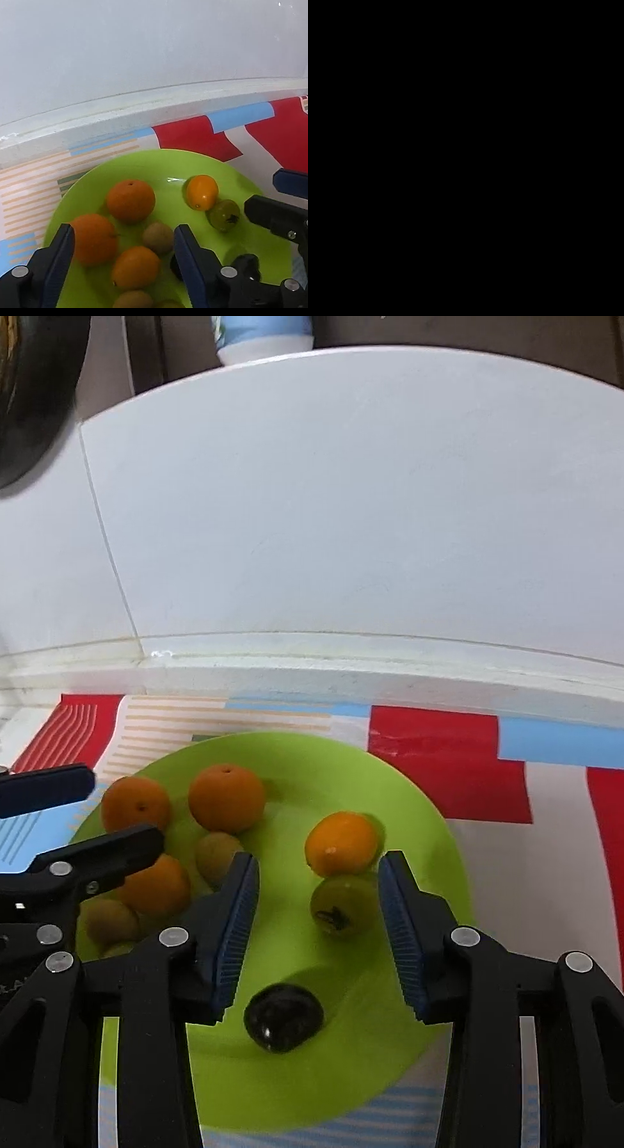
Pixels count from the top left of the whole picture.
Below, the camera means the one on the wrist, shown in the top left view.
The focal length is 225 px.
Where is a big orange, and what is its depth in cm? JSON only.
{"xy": [94, 244], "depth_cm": 15.7}
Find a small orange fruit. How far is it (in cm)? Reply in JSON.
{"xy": [136, 268], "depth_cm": 14.7}
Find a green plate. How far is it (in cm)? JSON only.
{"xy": [266, 253], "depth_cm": 16.3}
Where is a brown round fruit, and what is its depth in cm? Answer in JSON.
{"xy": [158, 238], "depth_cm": 16.8}
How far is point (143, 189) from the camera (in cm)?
18.8
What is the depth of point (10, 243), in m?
0.188
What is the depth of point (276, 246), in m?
0.163
